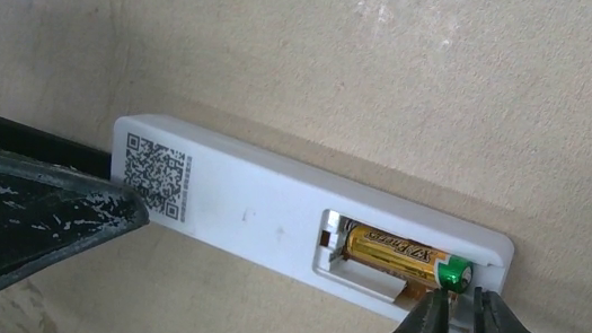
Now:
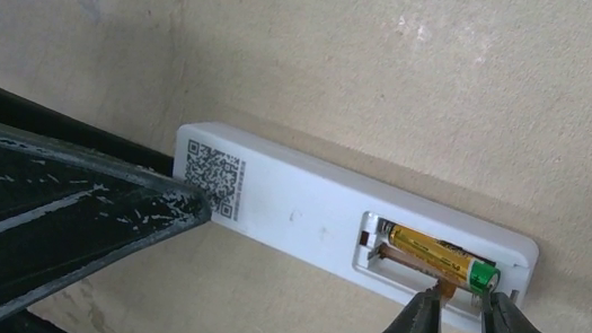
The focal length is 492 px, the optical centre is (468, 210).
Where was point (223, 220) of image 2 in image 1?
[169, 222]
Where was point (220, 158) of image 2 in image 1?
[163, 153]
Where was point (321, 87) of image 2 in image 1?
[277, 75]
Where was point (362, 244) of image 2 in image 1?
[323, 245]
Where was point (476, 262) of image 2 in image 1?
[446, 263]
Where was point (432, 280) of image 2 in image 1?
[401, 283]
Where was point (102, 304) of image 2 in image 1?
[53, 313]
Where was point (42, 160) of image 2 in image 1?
out of view
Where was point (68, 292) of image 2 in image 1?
[16, 302]
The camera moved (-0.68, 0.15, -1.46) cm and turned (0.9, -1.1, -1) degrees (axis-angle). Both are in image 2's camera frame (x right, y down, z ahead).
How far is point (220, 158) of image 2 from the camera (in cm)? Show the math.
In image 1: (163, 153)
Lens distortion: small
Corrected for the turn = (163, 153) rotated by (-0.9, 1.1, 1) degrees = (177, 156)
Shift in x = 177 - 220 = -43 px
Pixels from centre = 177 - 468 = -291 px
Depth = (focal length * move right - pixels from centre * move ahead) / shift = (492 * (-0.68) - (-291) * (-1.46)) / (-43) = (-334.56 - 424.86) / (-43) = -759.42 / (-43) = 17.7 cm
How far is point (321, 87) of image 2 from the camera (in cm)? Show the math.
In image 1: (277, 75)
Lens distortion: small
Corrected for the turn = (277, 75) rotated by (-0.9, 1.1, 1) degrees = (291, 81)
Shift in x = 291 - 321 = -30 px
Pixels from centre = 291 - 468 = -177 px
Depth = (focal length * move right - pixels from centre * move ahead) / shift = (492 * (-0.68) - (-177) * (-1.46)) / (-30) = (-334.56 - 258.42) / (-30) = -592.98 / (-30) = 19.8 cm
